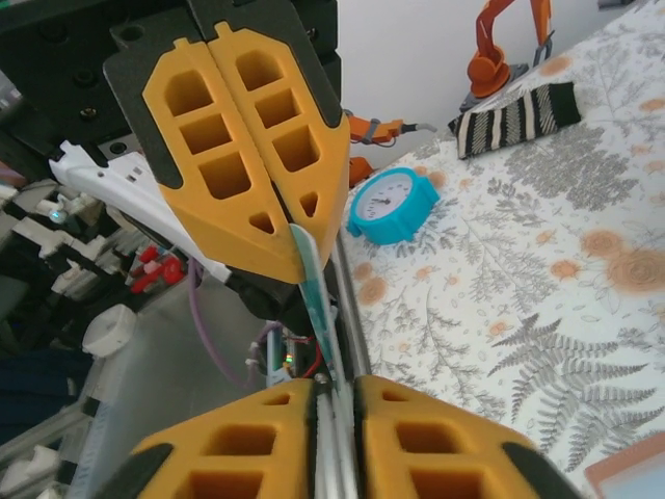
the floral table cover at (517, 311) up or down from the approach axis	Down.
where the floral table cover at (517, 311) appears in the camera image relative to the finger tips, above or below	Above.
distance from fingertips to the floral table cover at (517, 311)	12.9 in.
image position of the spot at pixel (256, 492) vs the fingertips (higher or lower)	Lower.
